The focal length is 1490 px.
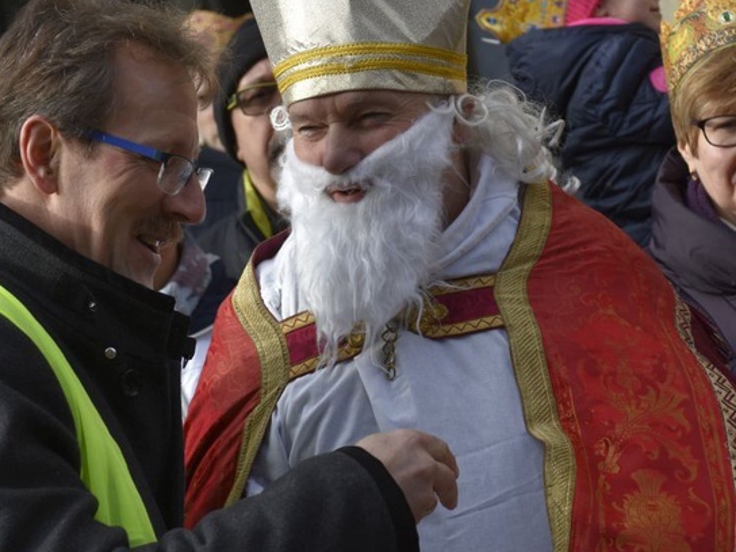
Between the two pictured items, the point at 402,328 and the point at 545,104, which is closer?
the point at 402,328

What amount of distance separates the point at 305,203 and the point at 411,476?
1.44 meters

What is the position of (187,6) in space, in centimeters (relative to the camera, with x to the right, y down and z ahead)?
(-105, -157, 870)

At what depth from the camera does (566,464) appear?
309 centimetres

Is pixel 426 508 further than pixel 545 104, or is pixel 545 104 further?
pixel 545 104

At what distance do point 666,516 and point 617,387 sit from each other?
11.5 inches

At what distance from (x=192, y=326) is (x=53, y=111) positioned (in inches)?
85.5

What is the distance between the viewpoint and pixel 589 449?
10.2 ft

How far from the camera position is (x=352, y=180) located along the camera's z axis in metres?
3.40

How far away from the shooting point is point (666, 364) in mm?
3189

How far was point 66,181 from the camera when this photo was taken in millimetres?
2343

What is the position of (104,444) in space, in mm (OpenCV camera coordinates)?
(-381, 244, 2164)

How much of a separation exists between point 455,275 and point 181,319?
1.00 metres

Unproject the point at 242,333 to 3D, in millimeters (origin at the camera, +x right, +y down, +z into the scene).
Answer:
(-283, 130, 3379)

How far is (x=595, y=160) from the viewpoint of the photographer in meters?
4.59

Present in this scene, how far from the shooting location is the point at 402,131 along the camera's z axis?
135 inches

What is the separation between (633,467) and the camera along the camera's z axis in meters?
3.07

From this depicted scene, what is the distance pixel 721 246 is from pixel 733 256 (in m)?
0.04

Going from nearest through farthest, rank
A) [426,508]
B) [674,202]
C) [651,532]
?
[426,508], [651,532], [674,202]

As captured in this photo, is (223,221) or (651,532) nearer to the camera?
(651,532)

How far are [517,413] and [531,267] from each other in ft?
1.18

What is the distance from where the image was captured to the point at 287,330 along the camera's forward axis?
3337 millimetres

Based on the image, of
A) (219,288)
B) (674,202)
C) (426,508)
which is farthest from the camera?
(219,288)
